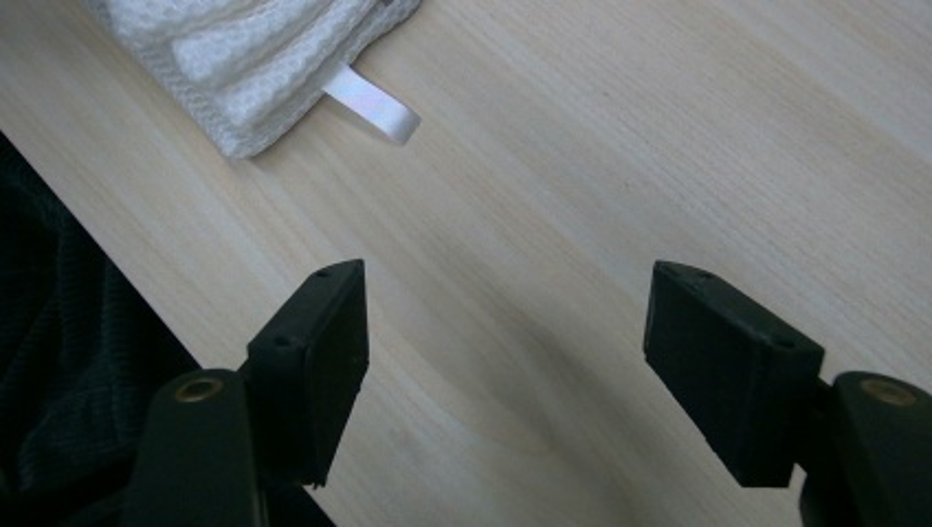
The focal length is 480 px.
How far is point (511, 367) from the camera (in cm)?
13.7
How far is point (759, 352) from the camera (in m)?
0.069
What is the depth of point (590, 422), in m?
0.133
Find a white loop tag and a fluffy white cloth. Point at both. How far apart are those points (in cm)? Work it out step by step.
White loop tag: at (361, 95), depth ≈ 15.0 cm
Fluffy white cloth: at (247, 58), depth ≈ 15.9 cm
Offset across the image ≈ 4.4 cm
Depth offset = 15.9 - 15.0 = 0.9 cm
Straight-line distance = √(offset across the image² + depth offset²) = √(4.4² + 0.9²) = 4.5 cm
